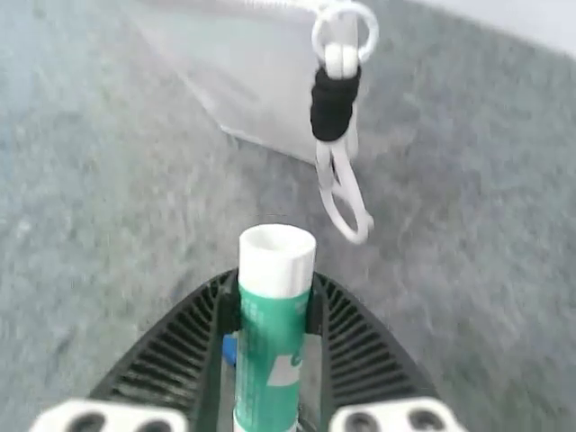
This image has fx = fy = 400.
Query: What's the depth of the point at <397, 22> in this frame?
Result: around 403 millimeters
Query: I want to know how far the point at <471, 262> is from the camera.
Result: around 278 millimeters
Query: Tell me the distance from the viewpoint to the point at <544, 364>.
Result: around 244 millimeters
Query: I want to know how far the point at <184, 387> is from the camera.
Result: around 84 millimeters
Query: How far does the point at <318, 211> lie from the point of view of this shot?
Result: around 309 millimeters
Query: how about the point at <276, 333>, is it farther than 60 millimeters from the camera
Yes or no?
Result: yes
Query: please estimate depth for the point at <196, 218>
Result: around 318 millimeters
